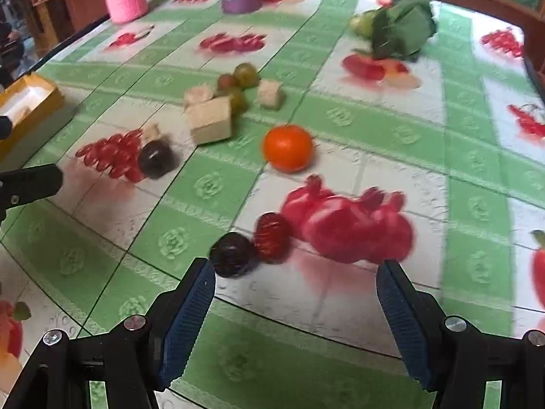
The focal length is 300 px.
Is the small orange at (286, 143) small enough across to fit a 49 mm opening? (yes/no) Yes.
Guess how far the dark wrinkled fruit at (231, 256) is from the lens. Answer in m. 0.153 m.
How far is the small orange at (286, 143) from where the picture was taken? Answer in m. 0.196 m.
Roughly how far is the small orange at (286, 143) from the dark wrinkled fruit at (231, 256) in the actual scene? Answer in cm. 8.2 cm.
